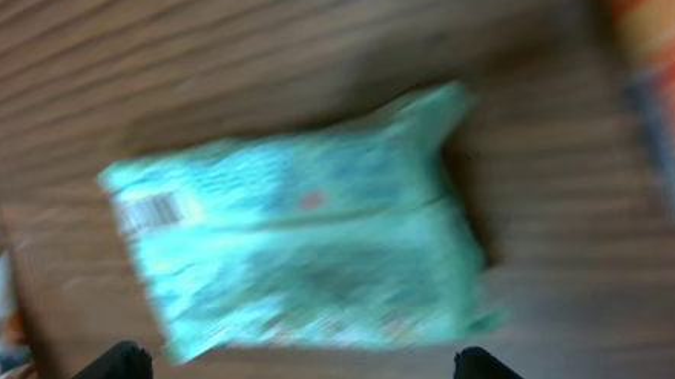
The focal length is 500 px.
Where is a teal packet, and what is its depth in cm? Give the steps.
Position in the image: (302, 244)
Opposite edges: (284, 135), (333, 346)
Size in pixels = sqrt((333 - 284)**2 + (346 - 135)**2) = 217 px
Actual size ~ 6.6 cm
Distance = focal length * actual size / size in pixels = 500 * 6.6 / 217 = 15.2 cm
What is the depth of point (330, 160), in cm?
13.5
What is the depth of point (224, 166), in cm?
14.7
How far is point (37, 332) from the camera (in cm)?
23.9
